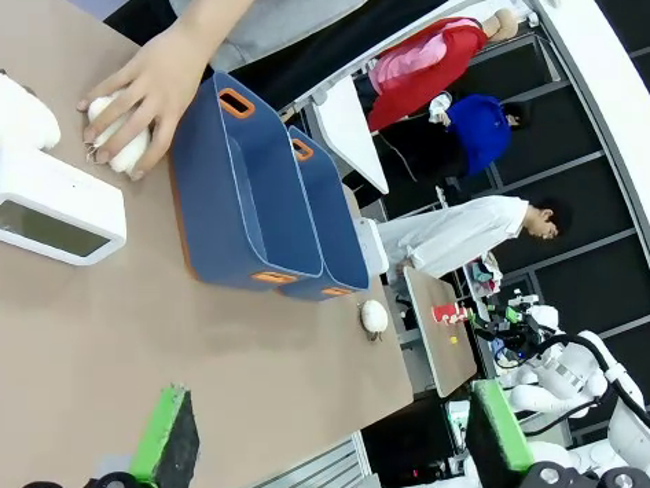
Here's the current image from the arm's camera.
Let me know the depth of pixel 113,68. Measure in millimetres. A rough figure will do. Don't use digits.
five hundred sixty-five millimetres

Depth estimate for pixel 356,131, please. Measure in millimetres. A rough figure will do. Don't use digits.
one thousand seven hundred fifty-two millimetres

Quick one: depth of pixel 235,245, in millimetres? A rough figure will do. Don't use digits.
five hundred forty-nine millimetres

